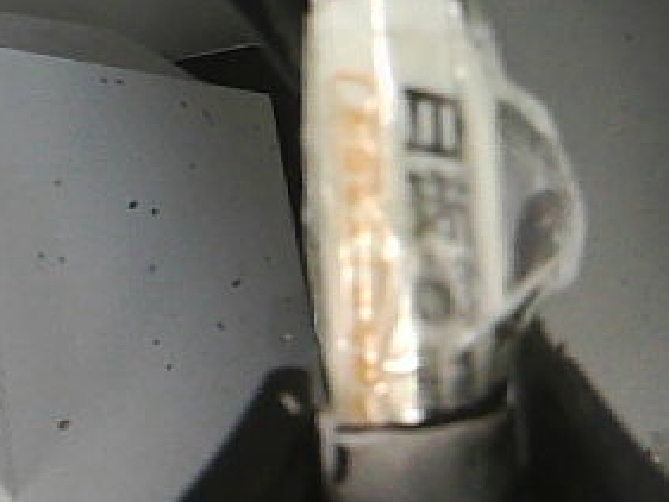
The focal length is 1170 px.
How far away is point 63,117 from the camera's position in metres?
0.65

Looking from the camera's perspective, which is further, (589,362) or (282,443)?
(589,362)

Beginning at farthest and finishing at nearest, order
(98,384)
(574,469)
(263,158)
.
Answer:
(263,158), (98,384), (574,469)

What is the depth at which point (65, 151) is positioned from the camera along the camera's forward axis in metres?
0.64

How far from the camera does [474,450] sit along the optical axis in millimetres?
100

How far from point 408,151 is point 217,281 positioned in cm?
65.9

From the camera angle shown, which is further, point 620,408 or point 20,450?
point 620,408

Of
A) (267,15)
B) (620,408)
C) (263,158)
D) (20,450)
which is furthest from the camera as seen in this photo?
(620,408)

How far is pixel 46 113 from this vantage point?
0.63m

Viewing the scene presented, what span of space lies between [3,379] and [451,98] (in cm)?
48.1

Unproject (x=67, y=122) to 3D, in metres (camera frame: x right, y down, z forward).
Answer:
(-0.146, -0.071, 0.649)

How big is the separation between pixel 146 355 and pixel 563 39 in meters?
0.57

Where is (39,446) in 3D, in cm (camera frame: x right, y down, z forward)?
(-13.7, 9.0, 57.0)

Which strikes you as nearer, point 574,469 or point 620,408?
point 574,469

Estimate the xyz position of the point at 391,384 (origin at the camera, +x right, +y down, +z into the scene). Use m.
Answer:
(0.005, 0.012, 0.105)

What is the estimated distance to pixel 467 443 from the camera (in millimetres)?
101

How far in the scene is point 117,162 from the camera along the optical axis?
684 mm

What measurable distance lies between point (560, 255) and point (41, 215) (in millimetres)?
516

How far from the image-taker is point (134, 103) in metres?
0.72

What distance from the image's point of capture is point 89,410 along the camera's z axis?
2.002 ft

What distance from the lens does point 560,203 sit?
4.81 inches
